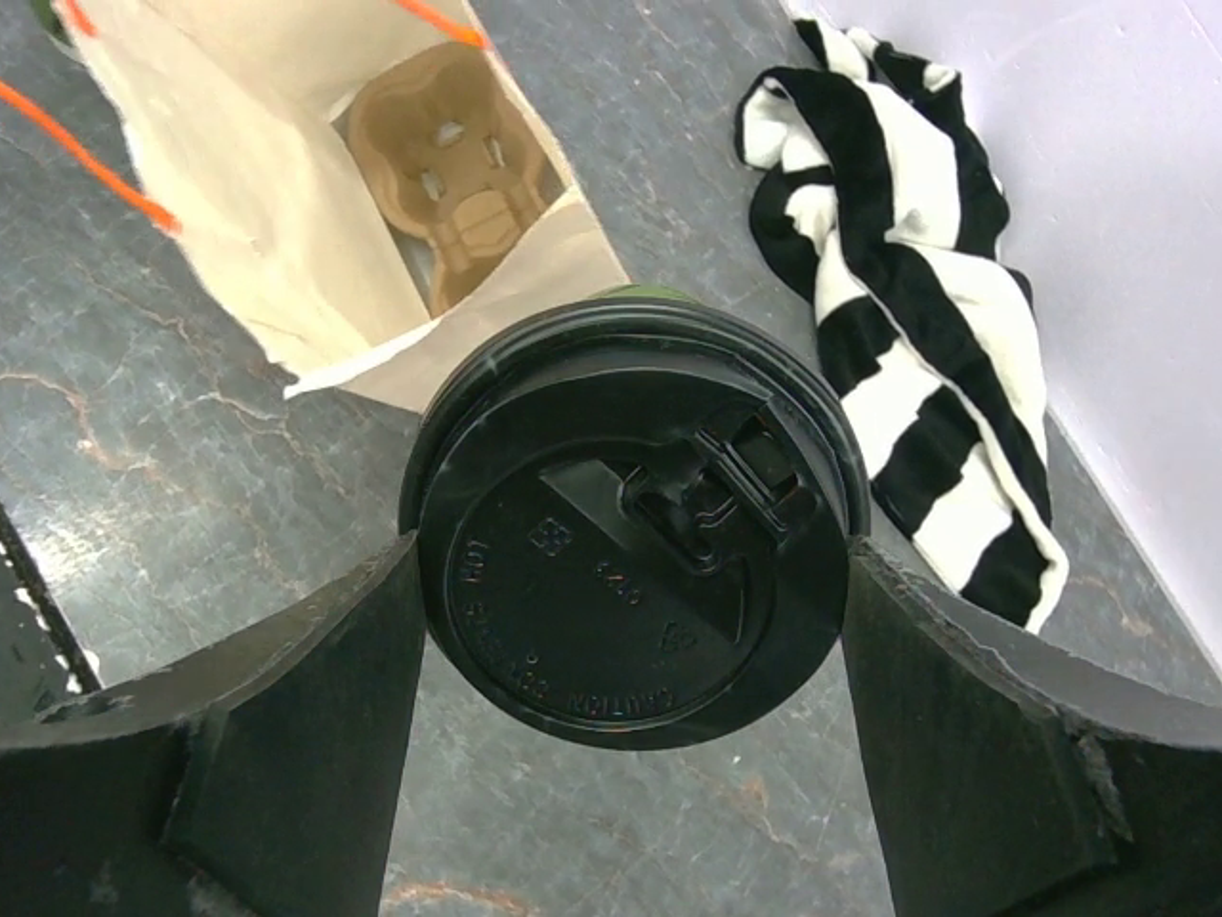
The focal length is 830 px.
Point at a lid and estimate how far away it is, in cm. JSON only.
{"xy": [632, 501], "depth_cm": 13.8}
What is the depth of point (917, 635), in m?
0.10
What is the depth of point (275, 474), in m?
0.45
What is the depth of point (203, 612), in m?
0.42
